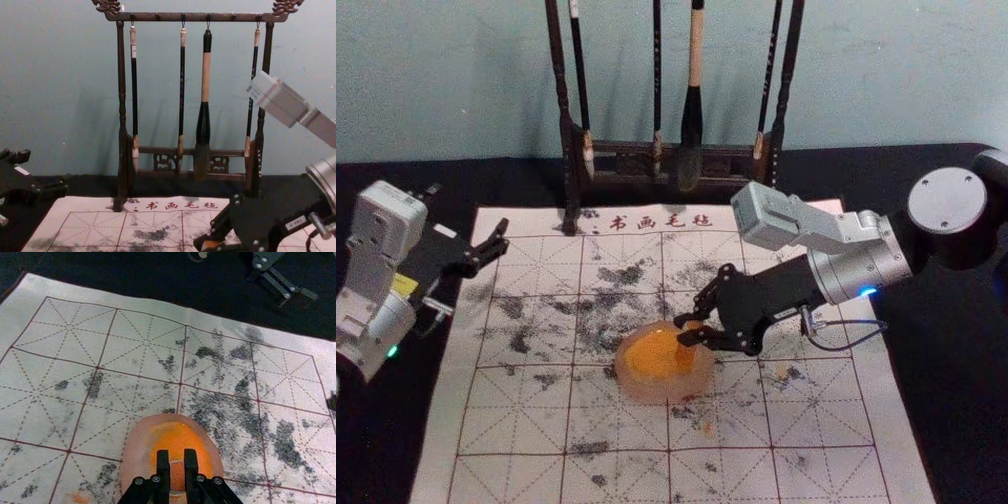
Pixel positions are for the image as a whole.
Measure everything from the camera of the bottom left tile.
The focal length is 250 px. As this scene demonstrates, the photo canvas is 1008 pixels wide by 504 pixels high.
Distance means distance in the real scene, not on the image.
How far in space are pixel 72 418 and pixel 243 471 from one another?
18.1cm

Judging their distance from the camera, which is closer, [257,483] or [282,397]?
[257,483]

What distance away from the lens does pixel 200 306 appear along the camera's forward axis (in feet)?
1.272

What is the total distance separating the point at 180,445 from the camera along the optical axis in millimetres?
244

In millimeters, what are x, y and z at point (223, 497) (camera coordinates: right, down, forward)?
(29, 63, 131)

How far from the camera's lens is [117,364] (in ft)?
0.977

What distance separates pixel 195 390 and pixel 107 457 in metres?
0.125

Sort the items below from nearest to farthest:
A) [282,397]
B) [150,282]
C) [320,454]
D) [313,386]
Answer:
[320,454]
[282,397]
[313,386]
[150,282]

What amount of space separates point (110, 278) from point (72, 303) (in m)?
0.079

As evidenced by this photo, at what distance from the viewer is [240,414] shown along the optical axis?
293 millimetres

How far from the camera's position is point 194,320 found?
366mm

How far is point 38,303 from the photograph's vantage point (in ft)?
1.079

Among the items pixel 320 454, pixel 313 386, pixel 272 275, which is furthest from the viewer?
pixel 313 386

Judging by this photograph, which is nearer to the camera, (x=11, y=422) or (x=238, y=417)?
(x=11, y=422)

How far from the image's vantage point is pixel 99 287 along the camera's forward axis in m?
0.368

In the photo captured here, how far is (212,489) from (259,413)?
18.3cm

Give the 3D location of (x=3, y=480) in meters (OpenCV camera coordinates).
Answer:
(-0.140, 0.087, 0.209)

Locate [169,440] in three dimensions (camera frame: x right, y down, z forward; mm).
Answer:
(2, 61, 245)

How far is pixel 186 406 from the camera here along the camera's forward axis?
28.4 cm

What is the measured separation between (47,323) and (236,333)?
0.260m

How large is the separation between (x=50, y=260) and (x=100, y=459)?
1.061 feet

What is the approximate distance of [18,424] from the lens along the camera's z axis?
0.775 ft

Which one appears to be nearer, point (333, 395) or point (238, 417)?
point (238, 417)
